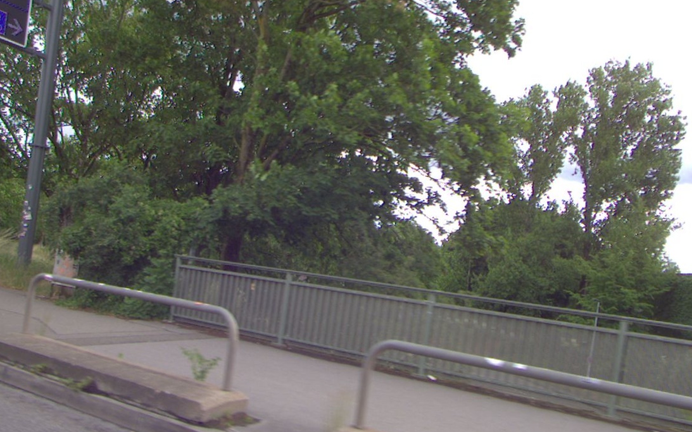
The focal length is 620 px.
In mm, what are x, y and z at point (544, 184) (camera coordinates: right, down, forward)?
(17439, -2621, 56371)

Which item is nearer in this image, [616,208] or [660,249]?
[660,249]

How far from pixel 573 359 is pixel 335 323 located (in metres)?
3.49

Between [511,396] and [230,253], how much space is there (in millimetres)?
7694

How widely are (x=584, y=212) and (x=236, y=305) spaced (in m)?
45.1

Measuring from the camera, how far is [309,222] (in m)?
12.2

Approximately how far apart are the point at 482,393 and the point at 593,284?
36.4m

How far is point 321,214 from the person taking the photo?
11.6 meters

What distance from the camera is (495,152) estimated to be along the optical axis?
1321cm

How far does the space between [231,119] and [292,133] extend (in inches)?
57.8

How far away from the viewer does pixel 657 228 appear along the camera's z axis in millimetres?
43809

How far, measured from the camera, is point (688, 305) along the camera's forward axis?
38740mm

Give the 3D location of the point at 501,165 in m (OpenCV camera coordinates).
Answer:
(3.60, -1.11, 14.81)

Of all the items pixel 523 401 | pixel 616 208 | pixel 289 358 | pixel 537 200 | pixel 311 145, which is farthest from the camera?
pixel 537 200

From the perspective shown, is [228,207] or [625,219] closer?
[228,207]

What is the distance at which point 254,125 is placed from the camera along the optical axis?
12494 mm

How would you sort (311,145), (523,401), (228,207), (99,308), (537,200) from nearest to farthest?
(523,401), (228,207), (99,308), (311,145), (537,200)

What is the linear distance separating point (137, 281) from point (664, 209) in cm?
4277

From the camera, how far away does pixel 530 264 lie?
50.1 m

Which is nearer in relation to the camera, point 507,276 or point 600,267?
point 600,267

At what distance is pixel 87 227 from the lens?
11931 millimetres

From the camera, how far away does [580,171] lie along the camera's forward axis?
167 feet

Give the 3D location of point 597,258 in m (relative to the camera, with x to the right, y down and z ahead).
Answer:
(16.88, 2.82, 42.67)
